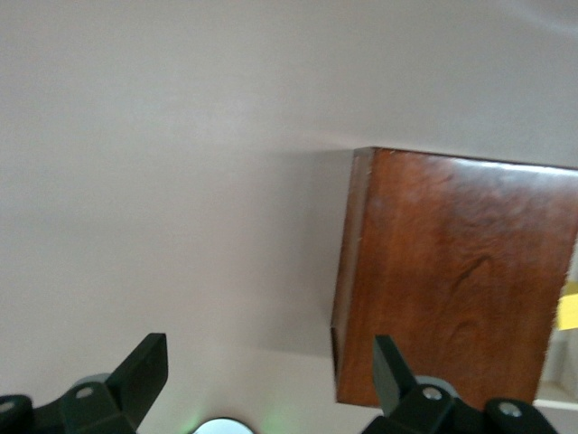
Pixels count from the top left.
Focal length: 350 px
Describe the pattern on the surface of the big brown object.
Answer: Dark, streaky wood grain
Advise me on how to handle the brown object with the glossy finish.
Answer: Move it slowly and avoid scraping its polished surface with the hard gripper fingers.
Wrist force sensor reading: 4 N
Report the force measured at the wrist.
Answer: The wrist force sensor reads 4 N.
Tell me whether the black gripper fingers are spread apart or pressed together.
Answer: The black gripper fingers are spread apart.
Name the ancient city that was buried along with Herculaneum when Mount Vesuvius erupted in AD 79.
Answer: Pompeii was buried along with Herculaneum in that eruption.
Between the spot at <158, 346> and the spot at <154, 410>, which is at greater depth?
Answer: spot at <154, 410>
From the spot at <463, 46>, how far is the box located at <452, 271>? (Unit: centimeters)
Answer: 39
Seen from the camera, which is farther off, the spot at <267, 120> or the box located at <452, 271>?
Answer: spot at <267, 120>
